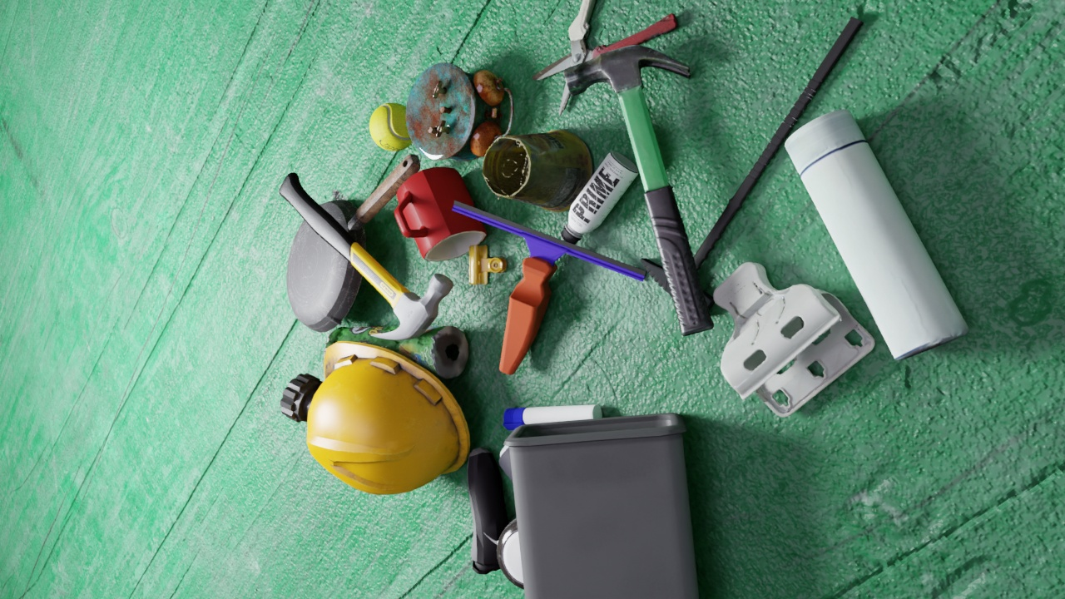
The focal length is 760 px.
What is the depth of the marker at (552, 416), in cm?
94.1
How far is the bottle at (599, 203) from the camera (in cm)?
88.1
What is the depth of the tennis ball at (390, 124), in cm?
104.9
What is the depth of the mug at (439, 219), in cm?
98.1
